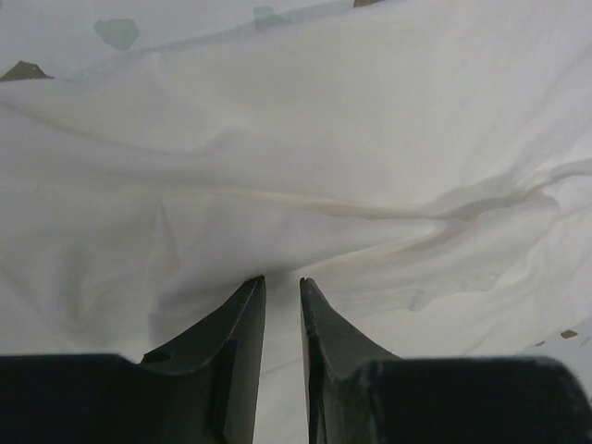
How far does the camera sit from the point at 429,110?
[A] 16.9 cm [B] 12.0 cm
A
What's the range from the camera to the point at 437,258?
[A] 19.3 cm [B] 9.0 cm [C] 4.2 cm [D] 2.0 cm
A
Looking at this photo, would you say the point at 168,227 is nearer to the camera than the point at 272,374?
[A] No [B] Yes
B
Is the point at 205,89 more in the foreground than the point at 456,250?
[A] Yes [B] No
A
